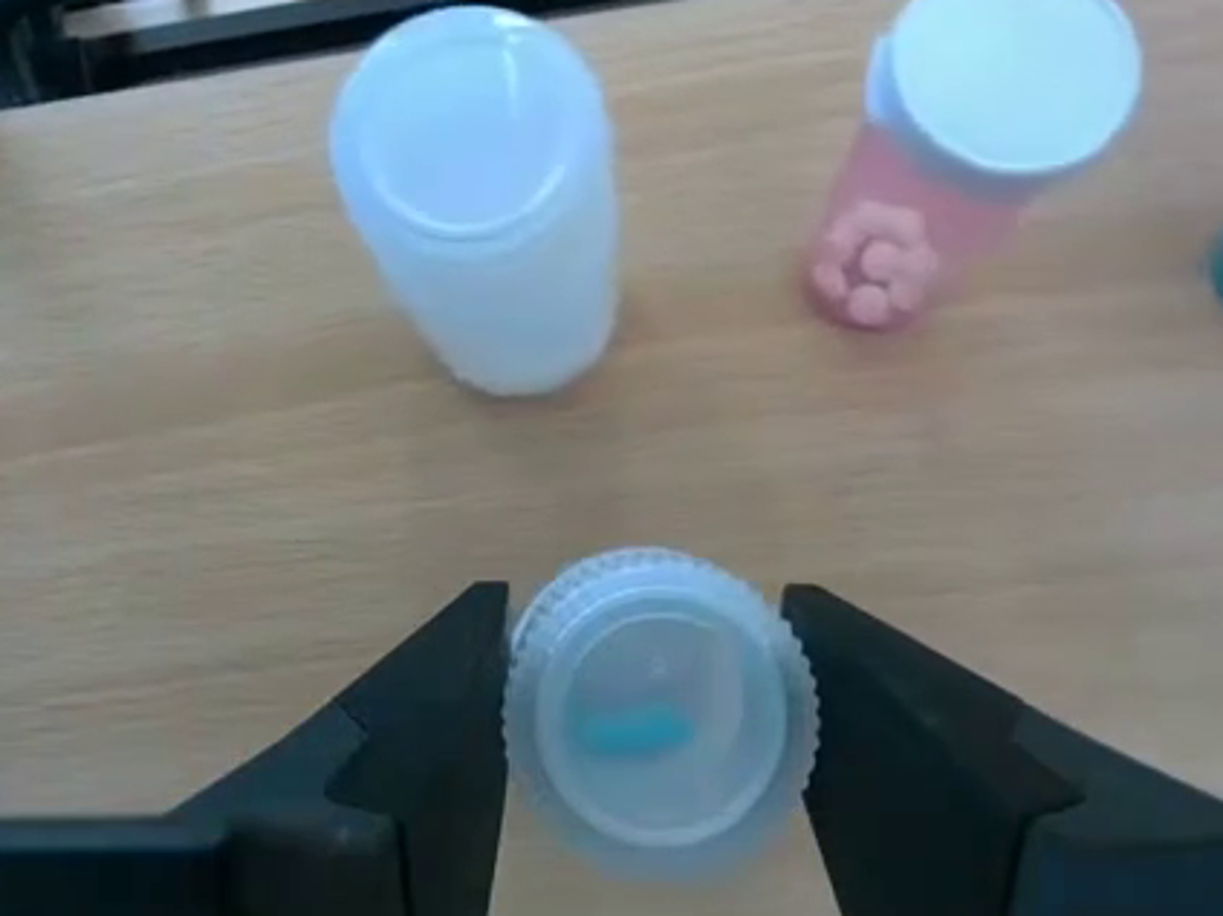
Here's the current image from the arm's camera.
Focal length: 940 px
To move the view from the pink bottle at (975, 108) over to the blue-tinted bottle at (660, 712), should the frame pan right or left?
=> left
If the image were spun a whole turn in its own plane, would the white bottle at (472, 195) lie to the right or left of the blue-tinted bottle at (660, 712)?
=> left
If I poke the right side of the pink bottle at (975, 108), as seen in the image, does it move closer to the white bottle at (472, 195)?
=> yes
